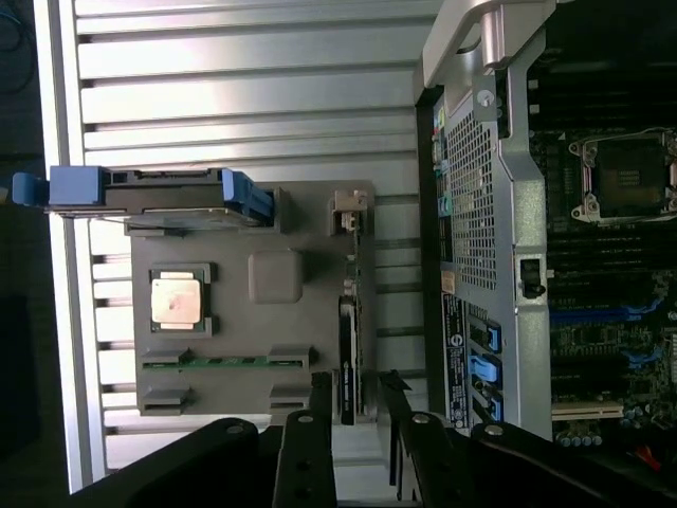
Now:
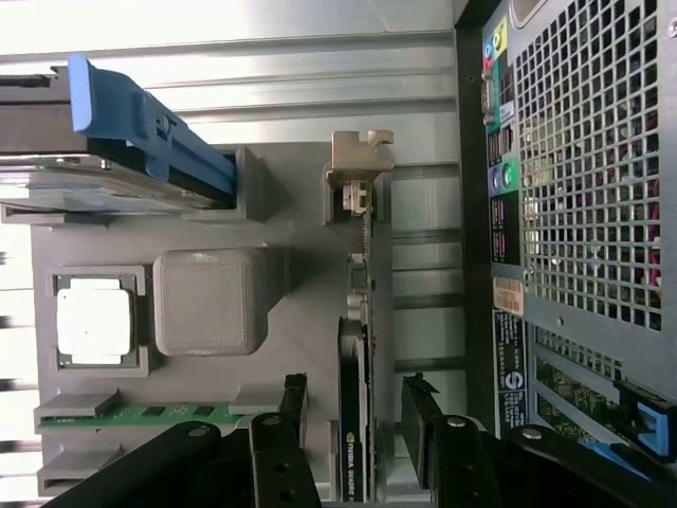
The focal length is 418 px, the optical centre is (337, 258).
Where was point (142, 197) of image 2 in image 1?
[224, 221]
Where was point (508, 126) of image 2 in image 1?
[445, 174]
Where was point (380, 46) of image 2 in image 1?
[366, 115]
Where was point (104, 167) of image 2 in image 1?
[226, 212]
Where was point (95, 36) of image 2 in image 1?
[174, 108]
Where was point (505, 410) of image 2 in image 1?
[450, 360]
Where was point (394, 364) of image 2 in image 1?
[376, 331]
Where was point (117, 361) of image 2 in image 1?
[191, 327]
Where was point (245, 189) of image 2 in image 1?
[280, 214]
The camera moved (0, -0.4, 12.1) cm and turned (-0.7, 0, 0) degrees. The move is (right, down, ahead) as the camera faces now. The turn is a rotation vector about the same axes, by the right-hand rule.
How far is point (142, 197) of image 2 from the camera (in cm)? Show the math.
In image 1: (224, 221)
Lens distortion: small
Without the rotation = (224, 221) rotated by (0.7, 0, 0) degrees = (224, 216)
Disparity in x = 224 − 142 = 82 px
Pixels from centre = 224 − 337 = -113 px
Depth = (focal length × move right − pixels from centre × move ahead) ÷ disparity = (418 × 0 − (-113) × 12.1) ÷ 82 = (0 − (-1367.3)) ÷ 82 = 1367.3 ÷ 82 = 16.7 cm
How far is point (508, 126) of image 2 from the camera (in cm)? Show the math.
In image 1: (445, 174)
Lens distortion: small
Without the rotation = (445, 174) rotated by (0.7, 0, 0) degrees = (445, 169)
Disparity in x = 445 − 508 = -63 px
Pixels from centre = 445 − 337 = 108 px
Depth = (focal length × move right − pixels from centre × move ahead) ÷ disparity = (418 × 0 − 108 × 12.1) ÷ (-63) = (0 − 1306.8) ÷ (-63) = -1306.8 ÷ (-63) = 20.7 cm
